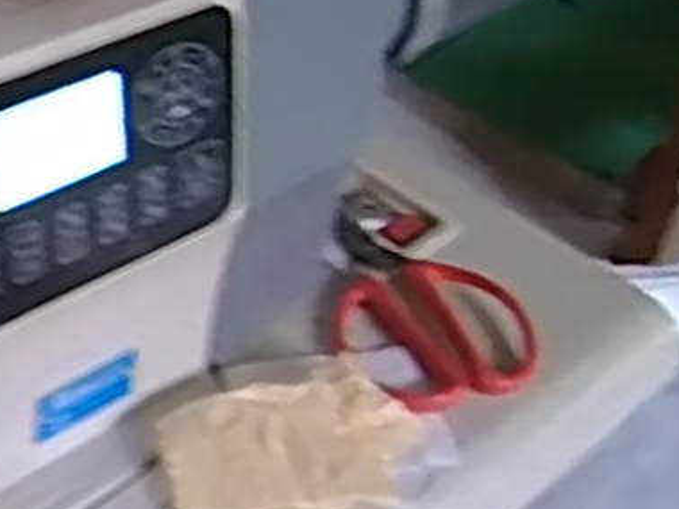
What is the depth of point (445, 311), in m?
0.75
